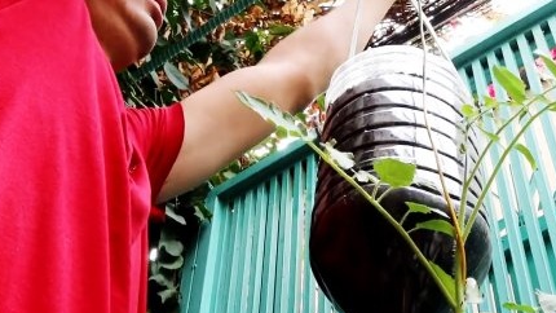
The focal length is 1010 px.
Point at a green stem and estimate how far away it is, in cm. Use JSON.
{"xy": [387, 217], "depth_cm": 80.1}
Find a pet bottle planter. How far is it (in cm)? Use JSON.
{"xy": [357, 225], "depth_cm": 82.2}
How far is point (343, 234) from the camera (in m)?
0.83
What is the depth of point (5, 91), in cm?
74.7
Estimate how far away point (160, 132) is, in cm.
108.2
